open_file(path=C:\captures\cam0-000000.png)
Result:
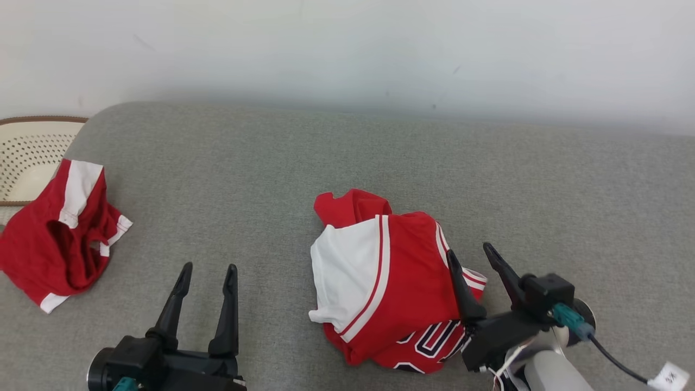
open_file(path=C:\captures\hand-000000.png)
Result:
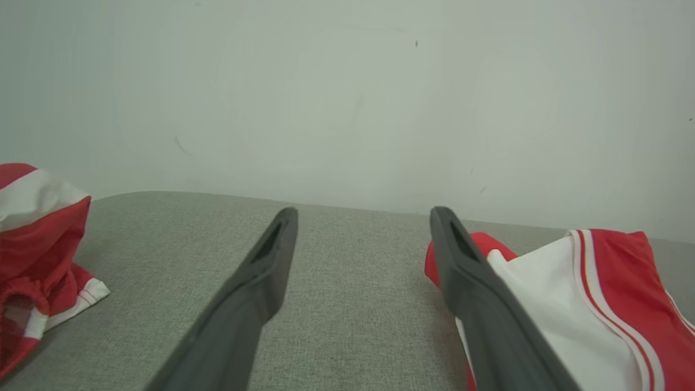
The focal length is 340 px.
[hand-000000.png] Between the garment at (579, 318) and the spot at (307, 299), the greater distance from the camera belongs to the spot at (307, 299).
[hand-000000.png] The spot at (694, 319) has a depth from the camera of thirty-one centimetres.
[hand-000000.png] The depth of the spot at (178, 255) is thirty-two centimetres.
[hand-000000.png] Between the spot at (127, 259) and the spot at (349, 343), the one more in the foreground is the spot at (349, 343).
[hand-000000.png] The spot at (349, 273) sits thirty-one centimetres from the camera.
